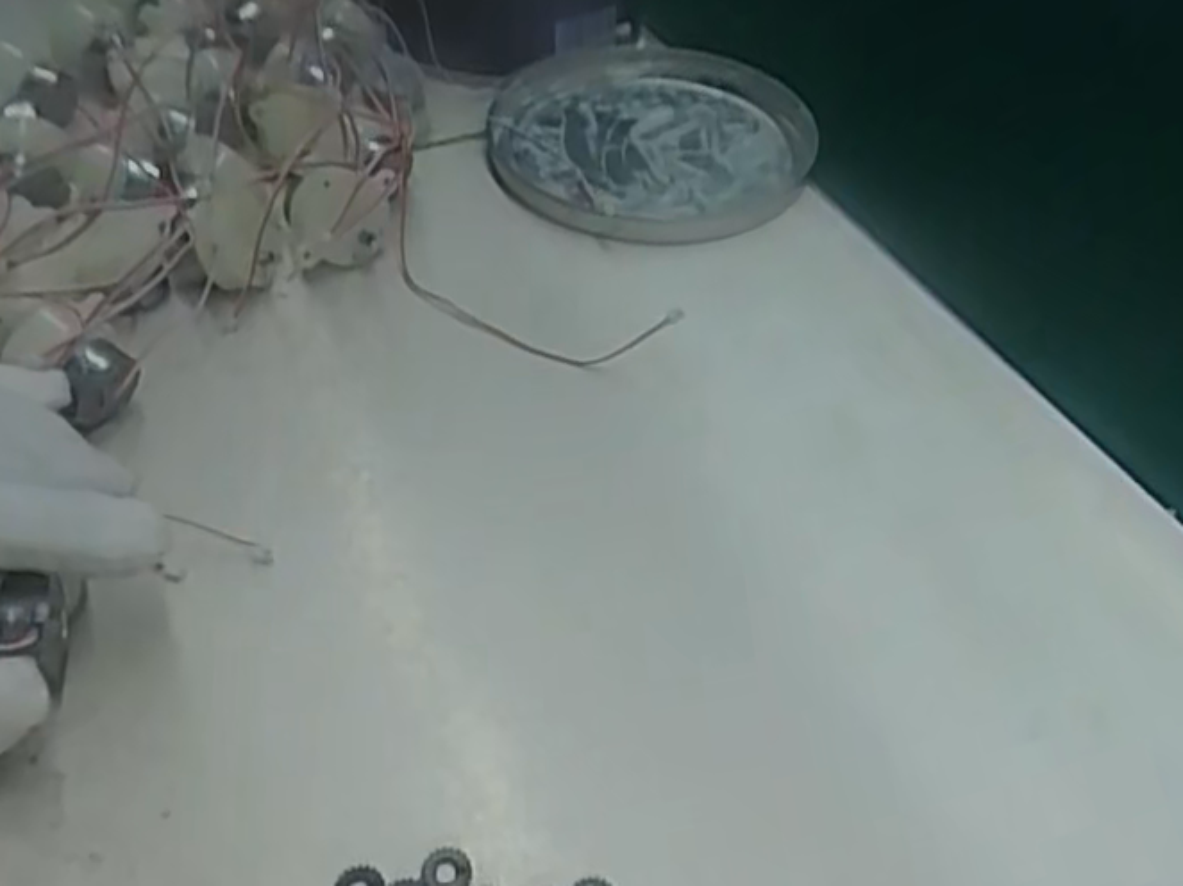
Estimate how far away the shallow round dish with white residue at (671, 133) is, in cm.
44.9
